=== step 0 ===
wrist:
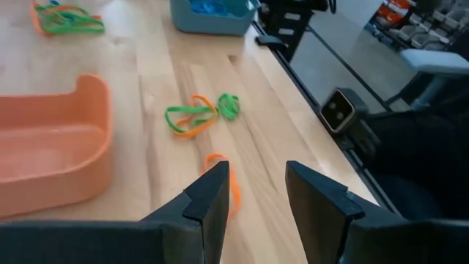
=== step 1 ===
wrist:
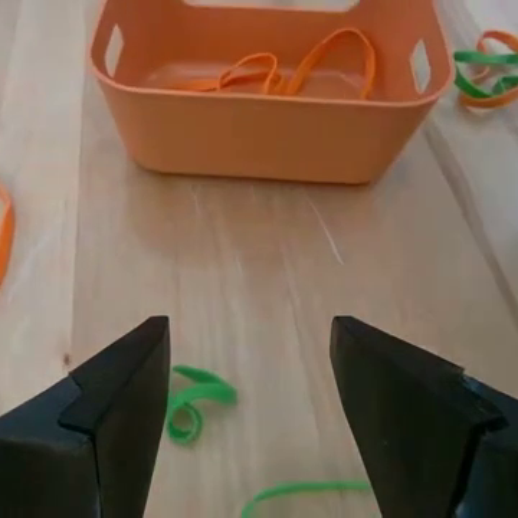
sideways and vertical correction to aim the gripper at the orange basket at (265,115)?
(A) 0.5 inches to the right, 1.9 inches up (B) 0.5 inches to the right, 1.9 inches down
A

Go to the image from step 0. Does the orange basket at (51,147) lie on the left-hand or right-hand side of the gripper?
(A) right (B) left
B

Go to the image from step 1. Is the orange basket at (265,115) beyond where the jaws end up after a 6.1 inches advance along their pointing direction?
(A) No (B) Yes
A

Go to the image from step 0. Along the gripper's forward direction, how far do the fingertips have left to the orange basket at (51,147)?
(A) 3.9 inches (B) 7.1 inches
A

